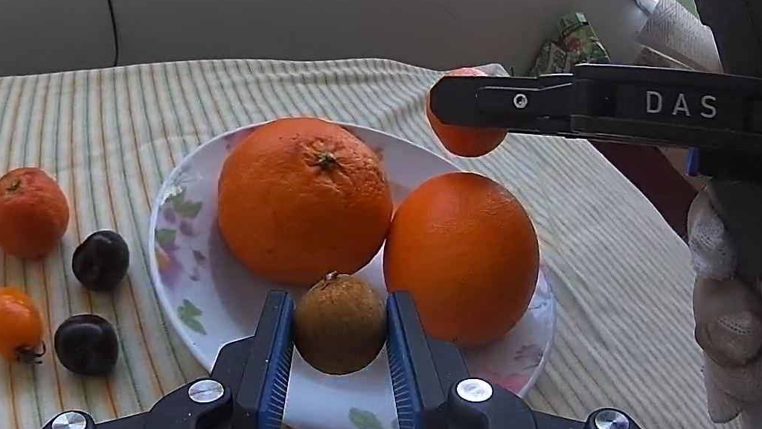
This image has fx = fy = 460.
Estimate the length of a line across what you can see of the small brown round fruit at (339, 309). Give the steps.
Actual size ≈ 2.7 cm
Endpoints: (339, 273), (339, 375)
Size in the image = 375 - 273 = 102 px
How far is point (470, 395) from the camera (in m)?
0.077
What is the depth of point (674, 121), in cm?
9.3
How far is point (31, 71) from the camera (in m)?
0.436
